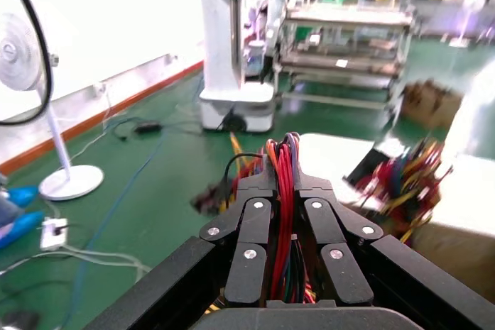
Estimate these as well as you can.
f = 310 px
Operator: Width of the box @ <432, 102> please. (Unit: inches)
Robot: 19.7 in
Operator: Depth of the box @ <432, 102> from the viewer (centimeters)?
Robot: Depth: 279.8 cm.
